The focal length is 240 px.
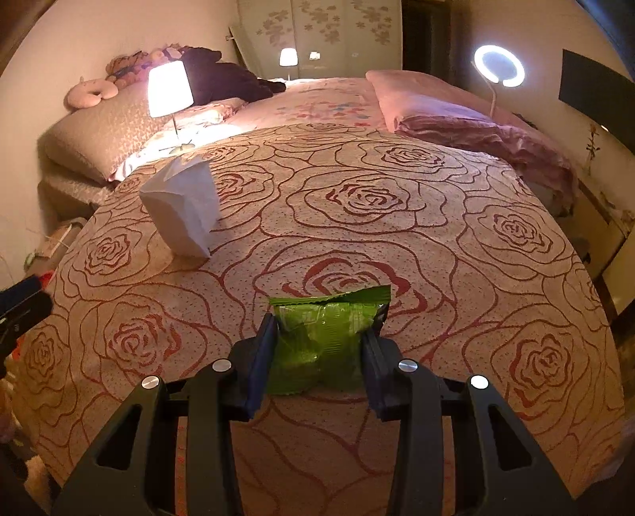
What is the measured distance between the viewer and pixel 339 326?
0.325 feet

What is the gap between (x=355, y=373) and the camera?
9.8 centimetres

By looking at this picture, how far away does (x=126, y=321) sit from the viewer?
131 millimetres

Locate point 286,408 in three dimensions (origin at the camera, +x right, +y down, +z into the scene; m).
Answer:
(-0.014, 0.070, 0.101)

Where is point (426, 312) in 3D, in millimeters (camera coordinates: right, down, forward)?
(65, 29, 130)

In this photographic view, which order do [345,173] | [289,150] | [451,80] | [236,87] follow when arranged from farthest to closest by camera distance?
1. [451,80]
2. [236,87]
3. [289,150]
4. [345,173]

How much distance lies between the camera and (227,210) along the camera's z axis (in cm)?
20.1

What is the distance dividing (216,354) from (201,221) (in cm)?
8.7

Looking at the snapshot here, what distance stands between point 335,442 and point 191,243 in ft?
0.494

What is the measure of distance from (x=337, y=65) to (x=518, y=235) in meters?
3.606

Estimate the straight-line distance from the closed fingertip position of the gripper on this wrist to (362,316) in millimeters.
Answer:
36

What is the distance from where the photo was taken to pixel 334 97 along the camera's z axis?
1.074m

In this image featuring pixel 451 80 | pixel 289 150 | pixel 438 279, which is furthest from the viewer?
pixel 451 80

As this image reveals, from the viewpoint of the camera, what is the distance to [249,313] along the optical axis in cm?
13.6

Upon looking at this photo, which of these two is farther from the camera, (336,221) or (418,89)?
(418,89)

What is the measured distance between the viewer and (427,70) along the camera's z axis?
2.578 metres

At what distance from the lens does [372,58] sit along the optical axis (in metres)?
2.419

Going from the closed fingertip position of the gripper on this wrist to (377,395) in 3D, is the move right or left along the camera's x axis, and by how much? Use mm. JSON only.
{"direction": "right", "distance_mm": 18}

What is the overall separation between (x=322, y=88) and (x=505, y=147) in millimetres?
1267

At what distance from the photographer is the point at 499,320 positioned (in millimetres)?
119

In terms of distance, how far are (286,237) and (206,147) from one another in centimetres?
25.7

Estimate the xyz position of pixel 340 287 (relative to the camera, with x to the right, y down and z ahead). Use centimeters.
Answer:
(1.5, 1.6, 14.5)

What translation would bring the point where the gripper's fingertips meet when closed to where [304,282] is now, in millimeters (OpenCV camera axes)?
(-8, -24, 19)

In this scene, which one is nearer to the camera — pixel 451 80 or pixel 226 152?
pixel 226 152

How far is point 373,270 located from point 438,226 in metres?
0.075

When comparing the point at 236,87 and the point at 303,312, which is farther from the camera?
the point at 236,87

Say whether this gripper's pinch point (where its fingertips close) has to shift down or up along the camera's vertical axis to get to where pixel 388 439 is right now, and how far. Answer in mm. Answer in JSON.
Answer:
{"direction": "down", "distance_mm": 45}
